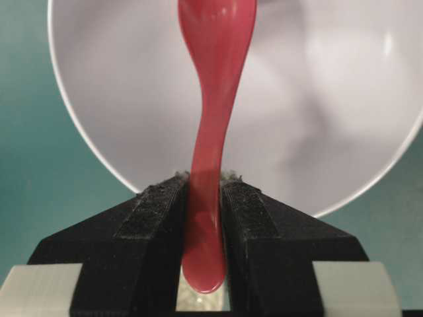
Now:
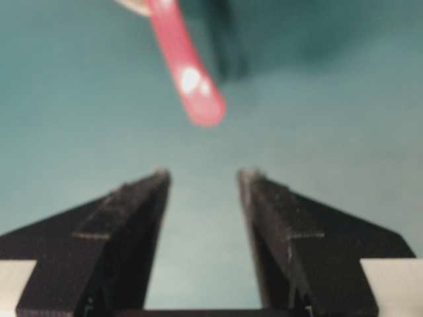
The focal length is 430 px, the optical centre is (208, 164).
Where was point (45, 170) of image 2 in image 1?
out of view
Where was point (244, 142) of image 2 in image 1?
out of view
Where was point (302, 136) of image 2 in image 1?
out of view
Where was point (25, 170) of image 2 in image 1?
out of view
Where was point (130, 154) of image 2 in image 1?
out of view
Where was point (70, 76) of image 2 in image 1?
out of view
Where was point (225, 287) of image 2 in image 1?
out of view
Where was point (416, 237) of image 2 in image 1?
out of view
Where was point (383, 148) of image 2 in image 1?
out of view
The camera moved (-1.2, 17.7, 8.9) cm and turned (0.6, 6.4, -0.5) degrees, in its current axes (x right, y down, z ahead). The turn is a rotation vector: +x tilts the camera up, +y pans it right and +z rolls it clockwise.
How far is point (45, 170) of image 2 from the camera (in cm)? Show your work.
Same point in image 1: out of view, so can't triangulate
Depth by eye ≈ 25.8 cm
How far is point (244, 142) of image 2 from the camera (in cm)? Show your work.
Same point in image 1: out of view, so can't triangulate
Depth by eye ≈ 22.4 cm
